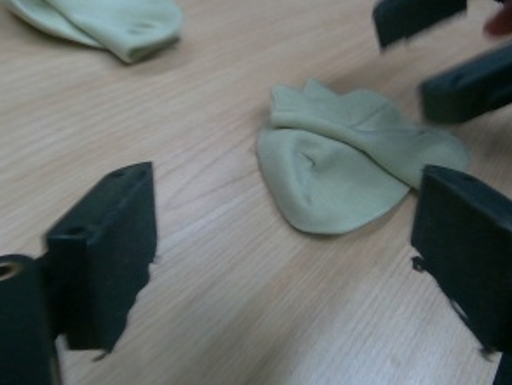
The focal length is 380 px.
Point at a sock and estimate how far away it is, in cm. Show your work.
Location: (98, 6)
Edges: (18, 14), (180, 14)
Size in the image = 180 - 18 = 162 px
Real size ≈ 8.0 cm
Distance = focal length × real size / size in the image = 380 × 8.0 / 162 = 18.8 cm
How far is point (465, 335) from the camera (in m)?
0.140
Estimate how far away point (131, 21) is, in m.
0.203
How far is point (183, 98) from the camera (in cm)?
18.9
